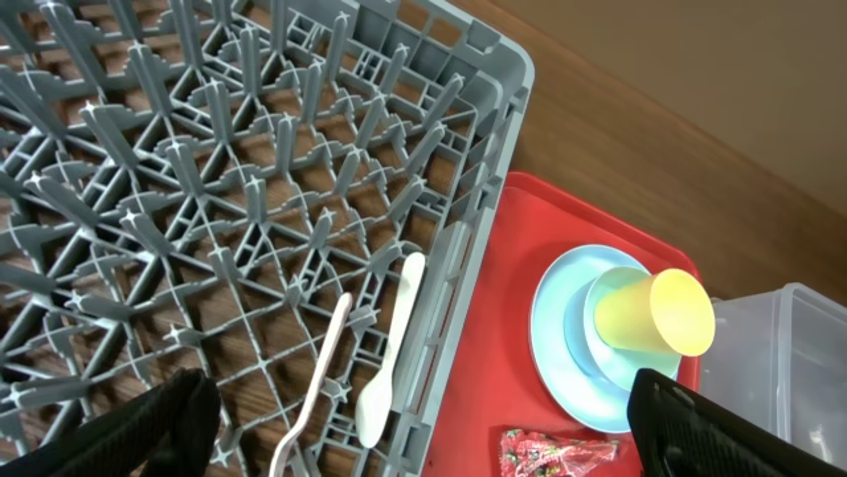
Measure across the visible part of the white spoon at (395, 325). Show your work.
Actual size ≈ 15.4 cm
Endpoints: (362, 443), (416, 253)
Apparent size = √((416 - 362)² + (443 - 253)²) = 198 px
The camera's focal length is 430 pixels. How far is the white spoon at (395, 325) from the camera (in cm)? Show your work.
Distance from the camera = focal length × actual size / apparent size = 430 × 15.4 / 198 = 33.4 cm
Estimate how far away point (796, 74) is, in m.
0.480
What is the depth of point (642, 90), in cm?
56.6
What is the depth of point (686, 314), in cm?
37.3
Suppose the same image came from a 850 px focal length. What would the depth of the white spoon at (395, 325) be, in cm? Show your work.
Distance from the camera = focal length × actual size / apparent size = 850 × 15.4 / 198 = 66.1 cm
